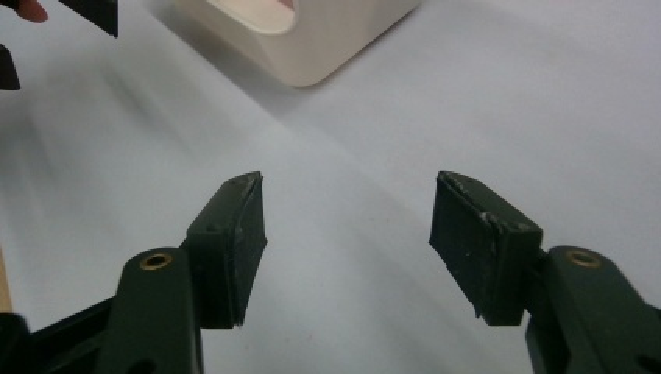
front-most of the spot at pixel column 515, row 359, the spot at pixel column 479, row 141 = The spot at pixel column 515, row 359.
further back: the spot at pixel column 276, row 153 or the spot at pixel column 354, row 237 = The spot at pixel column 276, row 153.
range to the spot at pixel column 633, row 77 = 17.8 centimeters.
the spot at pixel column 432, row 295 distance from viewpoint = 14.3 centimeters.
